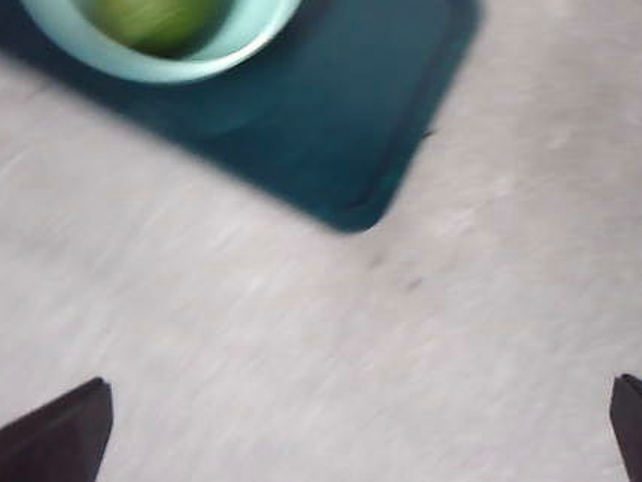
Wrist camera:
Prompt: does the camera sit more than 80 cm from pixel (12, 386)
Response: no

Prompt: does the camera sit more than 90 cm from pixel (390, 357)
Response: no

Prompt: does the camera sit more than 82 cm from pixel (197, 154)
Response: no

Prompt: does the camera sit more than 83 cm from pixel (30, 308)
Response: no

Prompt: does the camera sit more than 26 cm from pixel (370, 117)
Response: yes

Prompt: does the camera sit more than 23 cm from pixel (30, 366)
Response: yes

